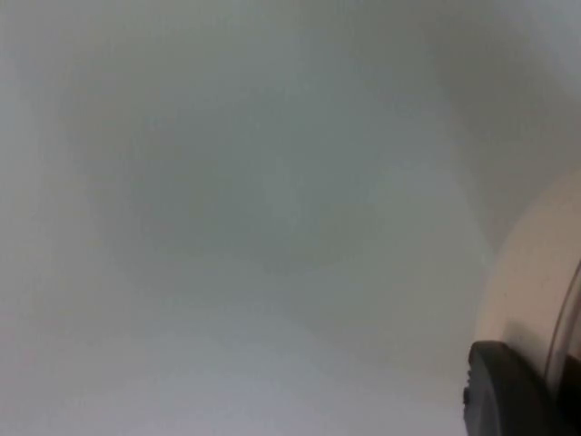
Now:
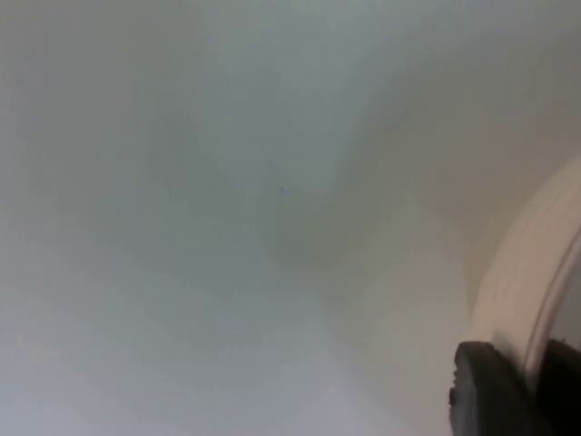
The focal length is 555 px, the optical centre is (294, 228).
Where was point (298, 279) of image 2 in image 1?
[112, 397]
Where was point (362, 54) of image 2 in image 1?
[95, 233]
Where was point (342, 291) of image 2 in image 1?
[146, 394]
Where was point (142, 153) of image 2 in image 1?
out of view
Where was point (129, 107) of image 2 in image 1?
out of view
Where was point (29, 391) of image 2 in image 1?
out of view
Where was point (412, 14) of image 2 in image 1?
[118, 194]
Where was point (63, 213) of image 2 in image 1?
out of view
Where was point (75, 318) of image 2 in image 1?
out of view
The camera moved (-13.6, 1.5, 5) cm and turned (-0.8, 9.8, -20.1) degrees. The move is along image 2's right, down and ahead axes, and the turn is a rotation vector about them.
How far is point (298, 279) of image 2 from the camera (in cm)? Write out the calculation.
In image 1: (112, 397)
Lens distortion: small
Without the rotation = (112, 397) rotated by (0.8, -9.8, 20.1) degrees = (-49, 307)
Shift in x = -49 - 298 = -347 px
Pixels from centre = -49 - 294 = -343 px
Depth = (focal length * move right - pixels from centre * move ahead) / shift = (555 * (-13.6) - (-343) * 5) / (-347) = (-7548 - (-1715)) / (-347) = -5833 / (-347) = 16.8 cm
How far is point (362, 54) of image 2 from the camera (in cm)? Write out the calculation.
In image 1: (95, 233)
Lens distortion: small
Without the rotation = (95, 233) rotated by (0.8, -9.8, 20.1) degrees = (-6, 134)
Shift in x = -6 - 362 = -368 px
Pixels from centre = -6 - 294 = -300 px
Depth = (focal length * move right - pixels from centre * move ahead) / shift = (555 * (-13.6) - (-300) * 5) / (-368) = (-7548 - (-1500)) / (-368) = -6048 / (-368) = 16.4 cm
